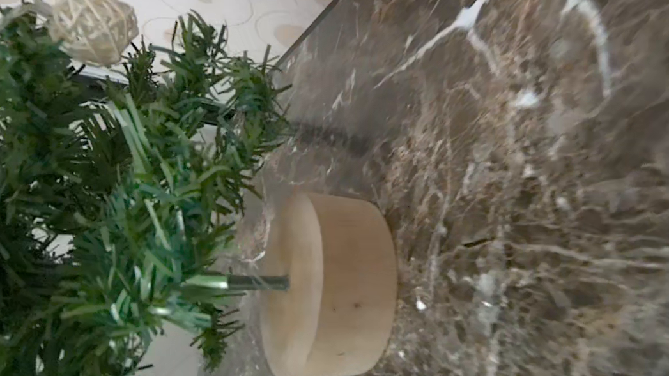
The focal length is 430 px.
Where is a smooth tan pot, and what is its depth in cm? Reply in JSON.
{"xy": [325, 322], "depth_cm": 23.3}
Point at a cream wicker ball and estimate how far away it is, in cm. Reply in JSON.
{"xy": [95, 30], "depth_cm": 16.5}
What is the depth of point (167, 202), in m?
0.15
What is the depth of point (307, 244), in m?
0.26
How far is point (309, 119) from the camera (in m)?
0.42
